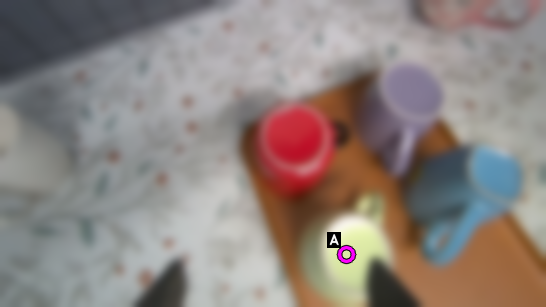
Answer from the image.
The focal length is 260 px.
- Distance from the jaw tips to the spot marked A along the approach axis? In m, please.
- about 0.081m
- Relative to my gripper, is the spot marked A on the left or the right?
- right
